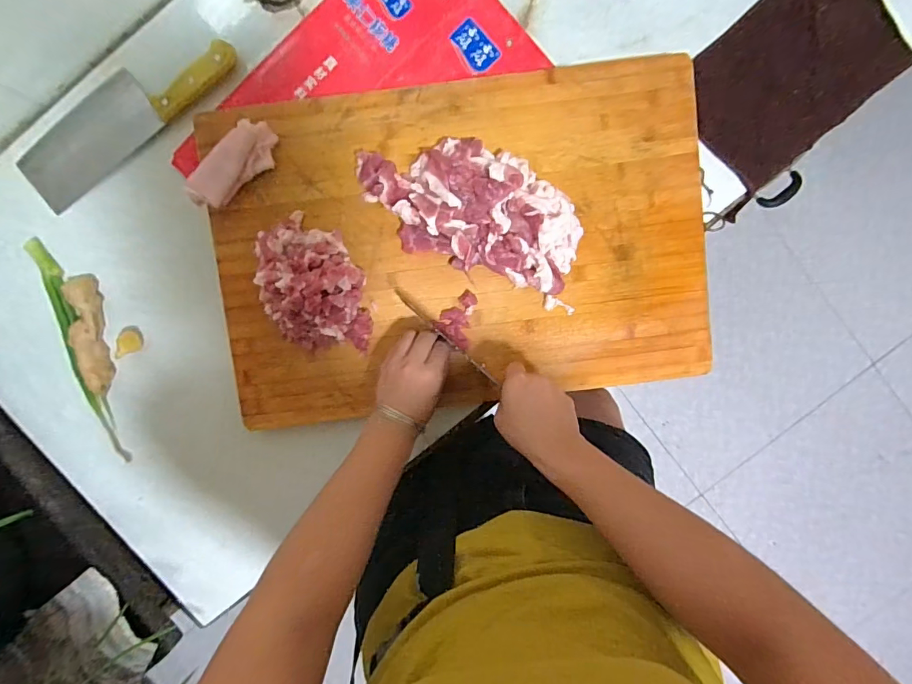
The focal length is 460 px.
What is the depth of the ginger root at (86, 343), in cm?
54.5
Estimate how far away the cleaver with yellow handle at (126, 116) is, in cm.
52.7
